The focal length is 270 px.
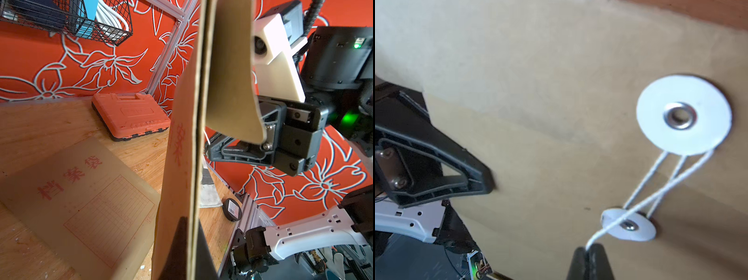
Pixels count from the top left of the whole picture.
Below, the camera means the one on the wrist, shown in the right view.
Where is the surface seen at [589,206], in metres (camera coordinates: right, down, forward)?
(0.014, 0.028, 0.126)

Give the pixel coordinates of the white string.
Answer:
(658, 196)

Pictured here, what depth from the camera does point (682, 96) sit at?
0.07 metres

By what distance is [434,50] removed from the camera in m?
0.11

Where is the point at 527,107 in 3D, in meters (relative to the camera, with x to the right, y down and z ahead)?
(-0.012, -0.012, 0.102)

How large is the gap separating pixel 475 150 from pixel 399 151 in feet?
0.20

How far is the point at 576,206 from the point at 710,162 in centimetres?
7.0

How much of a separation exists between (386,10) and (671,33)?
0.11m

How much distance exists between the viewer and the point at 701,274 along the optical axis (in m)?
0.12

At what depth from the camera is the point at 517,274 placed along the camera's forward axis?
0.25m

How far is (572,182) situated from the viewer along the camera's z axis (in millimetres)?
120

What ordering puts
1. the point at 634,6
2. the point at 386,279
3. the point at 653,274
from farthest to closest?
the point at 386,279 → the point at 653,274 → the point at 634,6

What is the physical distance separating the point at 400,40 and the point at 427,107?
3.5 centimetres

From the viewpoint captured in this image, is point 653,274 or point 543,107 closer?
point 543,107

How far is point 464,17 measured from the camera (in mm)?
88

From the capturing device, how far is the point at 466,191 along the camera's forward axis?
16.3 centimetres

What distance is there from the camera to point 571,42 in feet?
0.24

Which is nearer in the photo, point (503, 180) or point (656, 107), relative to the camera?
point (656, 107)
